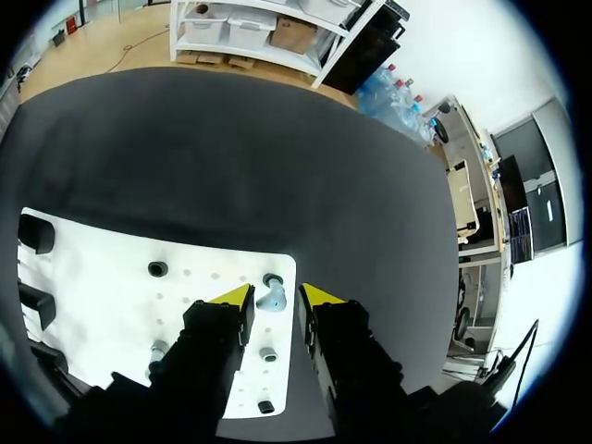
camera depth of the surface at (170, 149) (inches) = 5.3
Euclidean the surface at (170, 149)–the surface at (237, 158) (inches) = 2.3
camera range to the surface at (237, 158) (inches) = 6.0
which farther the surface at (221, 260) or the surface at (419, 78) = surface at (419, 78)
the surface at (261, 373) z-depth (inches) = 4.5
measured depth of the surface at (183, 277) (inches) = 4.5
the surface at (380, 297) camera range (inches) = 6.9
